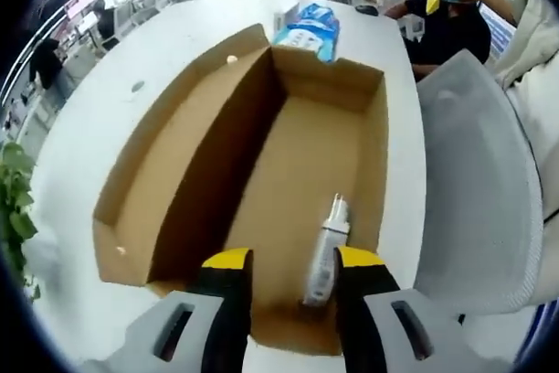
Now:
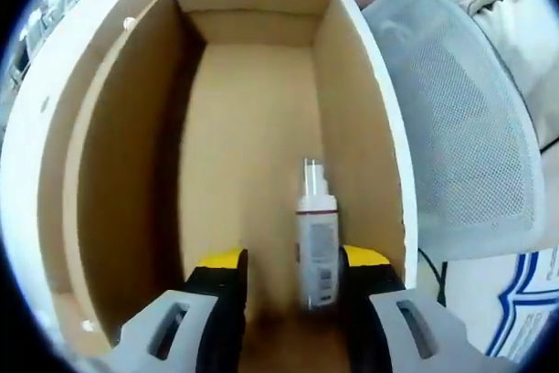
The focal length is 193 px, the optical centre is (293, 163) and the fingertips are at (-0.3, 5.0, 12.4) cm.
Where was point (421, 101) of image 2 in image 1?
[454, 170]
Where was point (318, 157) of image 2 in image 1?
[347, 196]
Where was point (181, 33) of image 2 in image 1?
[270, 83]
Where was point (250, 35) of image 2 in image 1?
[320, 96]
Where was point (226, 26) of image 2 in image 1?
[303, 85]
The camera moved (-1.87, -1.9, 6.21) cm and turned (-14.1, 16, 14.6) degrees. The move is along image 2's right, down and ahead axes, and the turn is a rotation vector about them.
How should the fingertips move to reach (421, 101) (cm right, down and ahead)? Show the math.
Match in image 1: (454, 170)
Lens distortion: too large to triangulate
Estimated depth ≈ 22.2 cm
Right of the camera ≈ 18.3 cm
Down from the camera ≈ -8.8 cm
From the fingertips = (right, down, depth) − fingertips = (18.3, -8.8, 22.2) − (-0.3, 5.0, 12.4) = (18.6, -13.8, 9.8) cm
Between the fingers? no
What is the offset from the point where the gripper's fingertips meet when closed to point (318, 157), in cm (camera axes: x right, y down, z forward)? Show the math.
Match in image 1: (347, 196)
Lens distortion: too large to triangulate
Estimated depth ≈ 16.8 cm
Right of the camera = (x − centre x) × depth ÷ focal length = (318 − 293) × 16.8 ÷ 193 = 2.2 cm
Down from the camera = (y − centre y) × depth ÷ focal length = (157 − 163) × 16.8 ÷ 193 = -0.5 cm
From the fingertips = (right, down, depth) − fingertips = (2.2, -0.5, 16.8) − (-0.3, 5.0, 12.4) = (2.5, -5.5, 4.4) cm
Between the fingers? no
